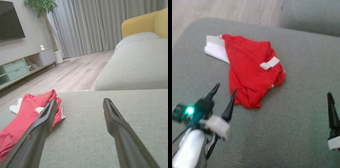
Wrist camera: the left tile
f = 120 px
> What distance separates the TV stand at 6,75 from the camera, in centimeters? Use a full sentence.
From the lens, the TV stand at 6,75 is about 196.7 centimeters away.
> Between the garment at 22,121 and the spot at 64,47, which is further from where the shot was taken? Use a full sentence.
Seen from the camera, of the spot at 64,47 and the garment at 22,121 the further one is the spot at 64,47.
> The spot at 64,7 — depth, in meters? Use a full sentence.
The depth of the spot at 64,7 is 3.514 meters.
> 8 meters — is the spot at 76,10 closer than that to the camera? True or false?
True
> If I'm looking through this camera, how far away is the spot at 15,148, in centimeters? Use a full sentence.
In this image, the depth of the spot at 15,148 is roughly 5.9 centimeters.
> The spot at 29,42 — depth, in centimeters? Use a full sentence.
The spot at 29,42 lies at roughly 283.6 centimeters from the camera.
